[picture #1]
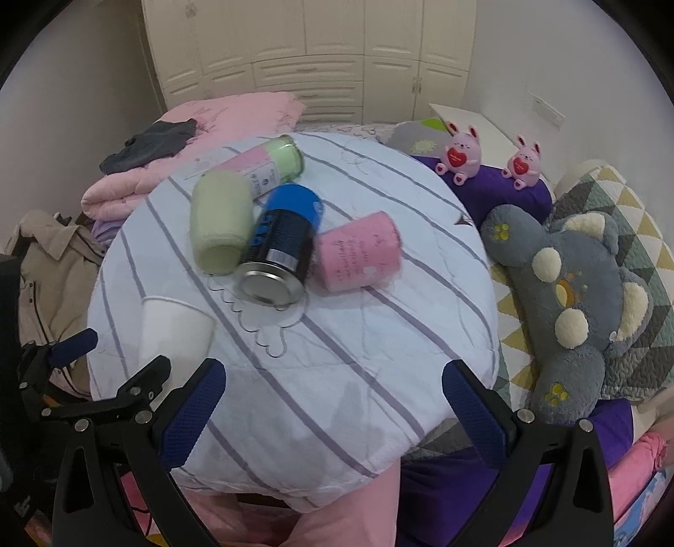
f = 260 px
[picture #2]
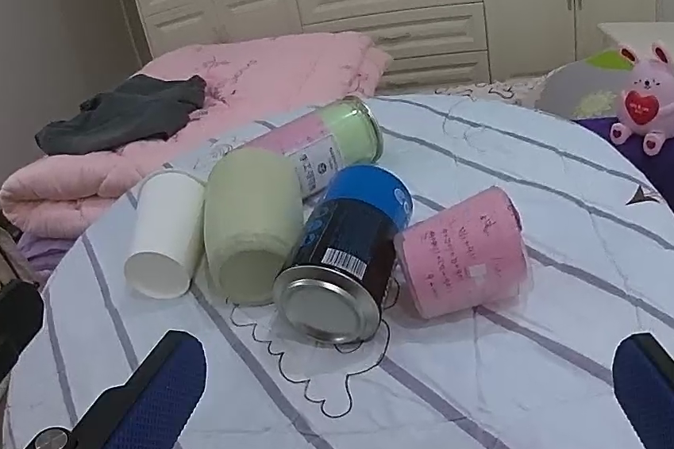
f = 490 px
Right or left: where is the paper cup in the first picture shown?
left
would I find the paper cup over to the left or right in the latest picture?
right
